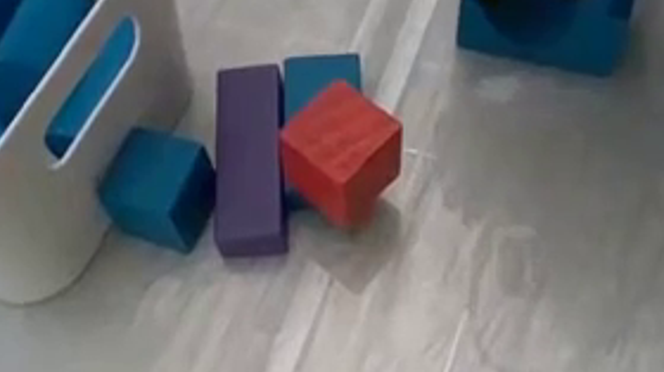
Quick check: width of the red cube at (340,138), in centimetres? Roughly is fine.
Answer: Roughly 4 centimetres.
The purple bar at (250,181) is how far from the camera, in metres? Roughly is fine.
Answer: Roughly 0.28 metres.
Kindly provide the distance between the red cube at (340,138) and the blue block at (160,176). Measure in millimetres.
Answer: Roughly 65 millimetres.
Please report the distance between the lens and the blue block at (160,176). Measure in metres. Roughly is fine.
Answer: Roughly 0.27 metres.
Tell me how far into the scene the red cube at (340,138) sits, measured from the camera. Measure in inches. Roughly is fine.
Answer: Roughly 10 inches.
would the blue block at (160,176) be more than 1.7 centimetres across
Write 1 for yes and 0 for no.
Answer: 1
